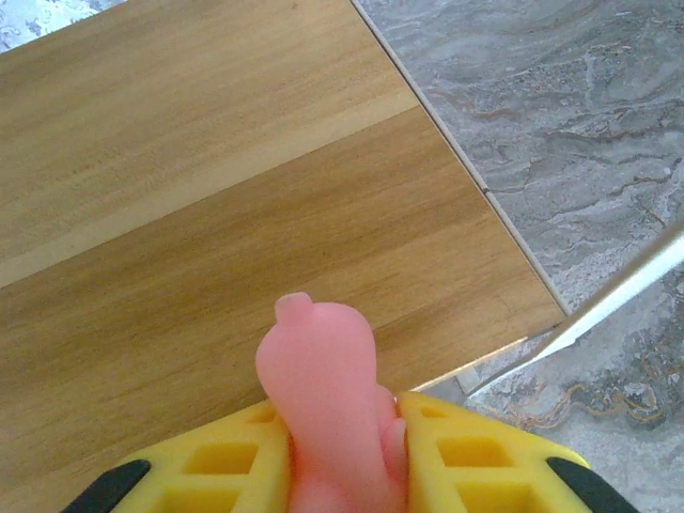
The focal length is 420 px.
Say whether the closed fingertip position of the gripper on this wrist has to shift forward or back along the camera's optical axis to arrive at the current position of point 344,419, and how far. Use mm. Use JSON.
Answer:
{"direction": "back", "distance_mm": 24}

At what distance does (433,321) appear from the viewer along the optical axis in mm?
106

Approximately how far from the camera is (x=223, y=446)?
0.233 ft

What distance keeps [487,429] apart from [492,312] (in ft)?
0.123

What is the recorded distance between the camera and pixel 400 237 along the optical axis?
0.116m

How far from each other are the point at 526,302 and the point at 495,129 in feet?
0.826

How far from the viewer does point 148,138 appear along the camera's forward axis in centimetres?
14.7

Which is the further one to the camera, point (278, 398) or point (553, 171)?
point (553, 171)

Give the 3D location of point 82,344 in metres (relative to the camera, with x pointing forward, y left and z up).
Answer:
(0.119, 0.075, -0.025)

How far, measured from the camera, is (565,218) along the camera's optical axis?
28.2 centimetres

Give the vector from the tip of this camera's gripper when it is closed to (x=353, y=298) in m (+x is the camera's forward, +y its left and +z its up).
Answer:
(0.018, -0.002, 0.024)

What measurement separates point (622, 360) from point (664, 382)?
2.3cm

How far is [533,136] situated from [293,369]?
0.305 meters

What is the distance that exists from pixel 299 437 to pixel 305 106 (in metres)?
0.108

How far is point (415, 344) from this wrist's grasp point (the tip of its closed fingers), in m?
0.024

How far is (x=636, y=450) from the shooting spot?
22.3 cm

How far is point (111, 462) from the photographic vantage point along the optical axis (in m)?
0.104

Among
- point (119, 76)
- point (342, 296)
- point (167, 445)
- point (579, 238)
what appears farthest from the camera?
point (579, 238)

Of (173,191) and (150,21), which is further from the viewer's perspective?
(150,21)

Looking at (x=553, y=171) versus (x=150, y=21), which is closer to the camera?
(x=150, y=21)

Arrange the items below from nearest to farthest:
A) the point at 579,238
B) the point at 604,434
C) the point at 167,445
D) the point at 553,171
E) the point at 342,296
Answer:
the point at 167,445, the point at 342,296, the point at 604,434, the point at 579,238, the point at 553,171

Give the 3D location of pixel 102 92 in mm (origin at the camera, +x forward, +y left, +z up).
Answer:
(161, 94, 64)

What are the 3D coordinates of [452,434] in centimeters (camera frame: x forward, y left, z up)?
(7.1, -1.9, -3.0)

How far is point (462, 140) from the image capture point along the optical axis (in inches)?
12.58

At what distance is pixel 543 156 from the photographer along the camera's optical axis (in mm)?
303

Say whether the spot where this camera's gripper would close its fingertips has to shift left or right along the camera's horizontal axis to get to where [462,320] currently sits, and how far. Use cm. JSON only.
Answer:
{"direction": "right", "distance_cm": 2.9}

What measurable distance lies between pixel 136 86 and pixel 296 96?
66 mm
